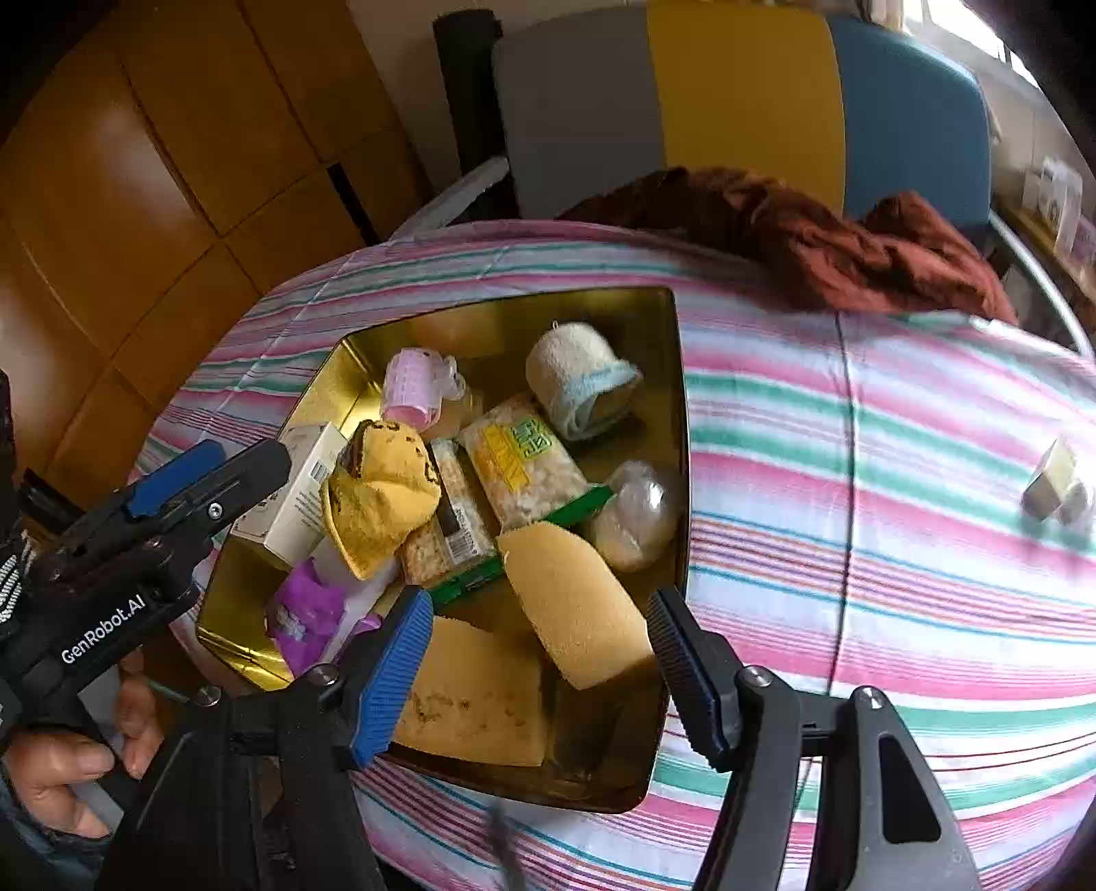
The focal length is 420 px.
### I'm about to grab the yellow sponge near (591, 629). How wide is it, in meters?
0.034

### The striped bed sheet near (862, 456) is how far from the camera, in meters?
0.202

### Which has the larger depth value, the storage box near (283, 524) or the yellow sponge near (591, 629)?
storage box

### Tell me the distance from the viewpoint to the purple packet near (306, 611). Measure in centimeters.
17.6

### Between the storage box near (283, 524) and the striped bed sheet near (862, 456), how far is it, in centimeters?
35.8

